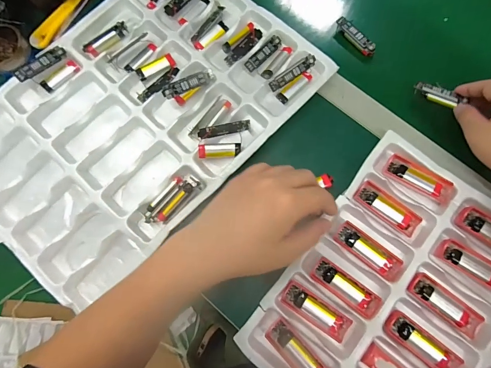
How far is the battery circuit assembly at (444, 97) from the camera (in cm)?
41.8
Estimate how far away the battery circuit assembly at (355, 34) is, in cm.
45.7
